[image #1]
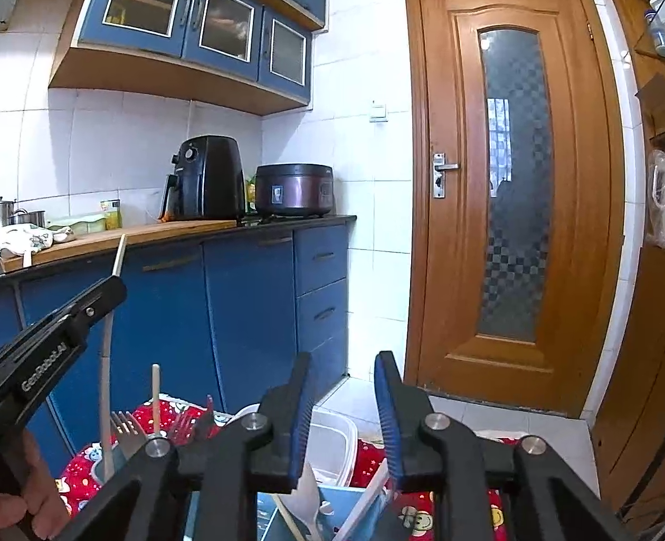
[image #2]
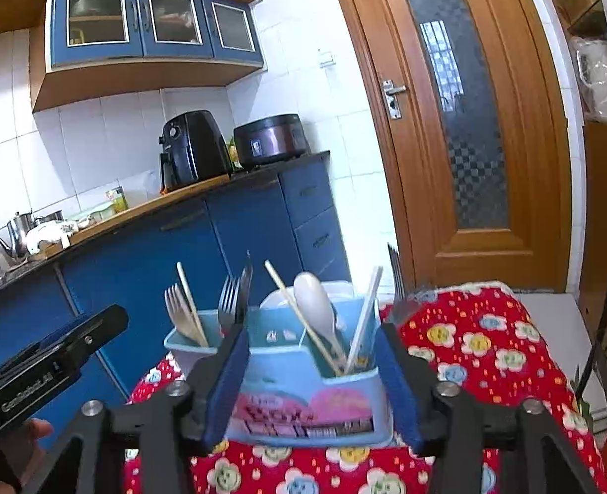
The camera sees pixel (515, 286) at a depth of 118 cm.
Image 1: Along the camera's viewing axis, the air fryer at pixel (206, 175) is 91 cm out.
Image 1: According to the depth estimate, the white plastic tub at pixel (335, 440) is 31 cm from the camera.
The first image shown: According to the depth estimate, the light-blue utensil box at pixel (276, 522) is 15 cm from the camera.
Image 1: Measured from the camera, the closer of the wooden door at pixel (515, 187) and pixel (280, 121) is the wooden door at pixel (515, 187).
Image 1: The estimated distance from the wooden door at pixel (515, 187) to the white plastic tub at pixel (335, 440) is 112 cm.
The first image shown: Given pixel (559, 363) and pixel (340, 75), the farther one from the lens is pixel (340, 75).
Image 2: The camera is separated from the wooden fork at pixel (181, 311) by 28 cm.
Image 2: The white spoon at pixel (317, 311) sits 25 cm from the camera.
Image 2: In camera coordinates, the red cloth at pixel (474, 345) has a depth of 32 cm.
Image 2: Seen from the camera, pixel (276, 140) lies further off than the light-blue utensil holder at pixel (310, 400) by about 100 cm.
